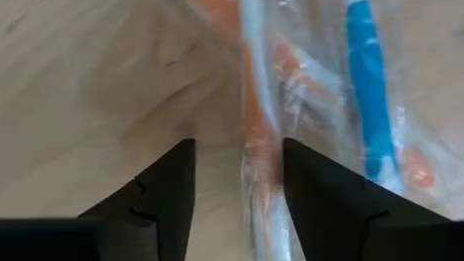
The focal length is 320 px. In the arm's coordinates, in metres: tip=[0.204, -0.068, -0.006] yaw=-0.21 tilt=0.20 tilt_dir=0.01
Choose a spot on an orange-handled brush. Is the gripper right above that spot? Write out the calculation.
Orange-handled brush: pixel (259, 124)
Where the gripper would land: (229, 136)
Offset right in the image ≈ 0.010 m
Offset up in the image ≈ 0.006 m
Image right, in the arm's axes = (cos(yaw), sin(yaw)) = (cos(-0.21), sin(-0.21)) = (0.978, -0.208)
Image up, in the arm's axes = (-sin(yaw), cos(yaw)) = (0.208, 0.978)
Move = offset right * image right + offset up * image up = 0.010 * (0.978, -0.208) + 0.006 * (0.208, 0.978) = (0.011, 0.004) m
Target = tip + move = (0.204, -0.068) + (0.011, 0.004) = (0.215, -0.064) m
Distance to move = sqrt(0.011^2 + 0.004^2) = 0.012 m
Lined up (within 0.02 m)? 0.012 < 0.02, so yes
